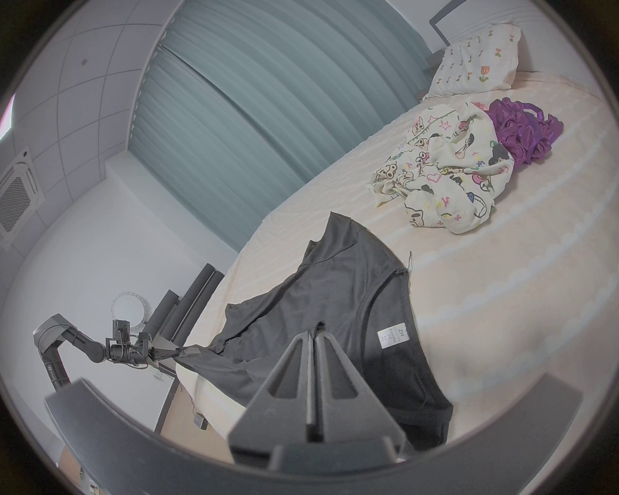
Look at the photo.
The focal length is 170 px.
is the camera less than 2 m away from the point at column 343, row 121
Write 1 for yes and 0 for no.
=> 1
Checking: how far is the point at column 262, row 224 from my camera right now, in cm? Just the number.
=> 147.1
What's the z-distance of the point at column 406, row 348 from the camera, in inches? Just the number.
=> 5.6
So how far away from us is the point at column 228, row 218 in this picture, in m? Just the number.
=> 2.161
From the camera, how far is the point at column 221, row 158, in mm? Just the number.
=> 1573
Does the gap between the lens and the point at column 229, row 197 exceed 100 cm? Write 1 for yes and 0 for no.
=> 1
